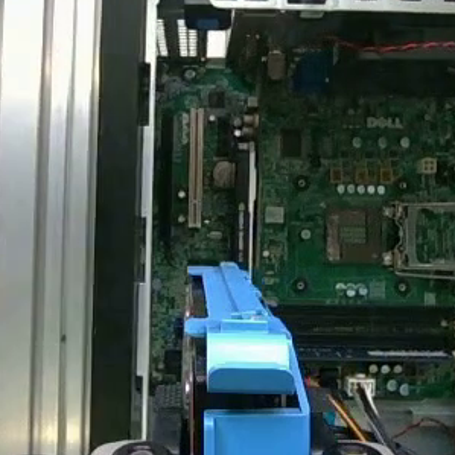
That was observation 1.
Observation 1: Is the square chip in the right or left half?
Right.
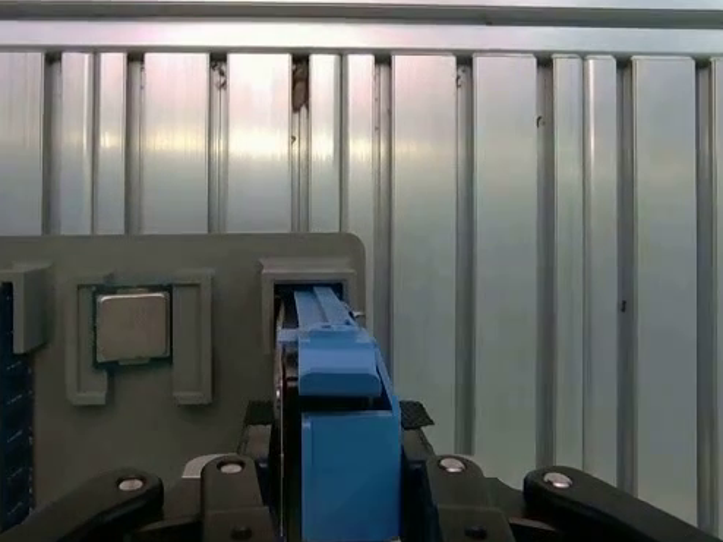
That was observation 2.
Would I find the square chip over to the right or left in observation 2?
Left.
